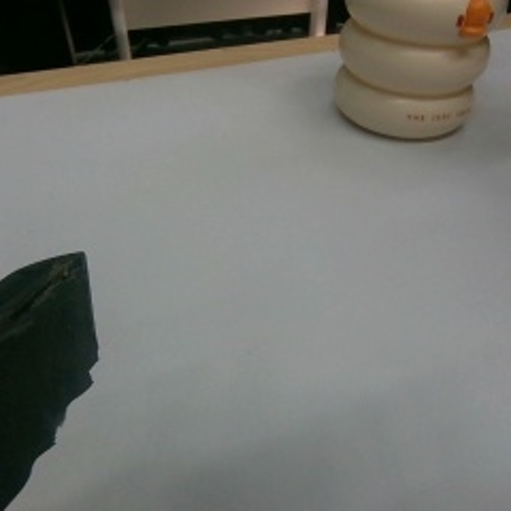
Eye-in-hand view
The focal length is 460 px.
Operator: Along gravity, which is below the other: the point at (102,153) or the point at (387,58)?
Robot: the point at (102,153)
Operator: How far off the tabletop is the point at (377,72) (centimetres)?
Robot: approximately 4.4 cm
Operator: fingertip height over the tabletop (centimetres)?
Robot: approximately 8.0 cm
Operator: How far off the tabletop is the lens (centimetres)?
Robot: approximately 16.2 cm
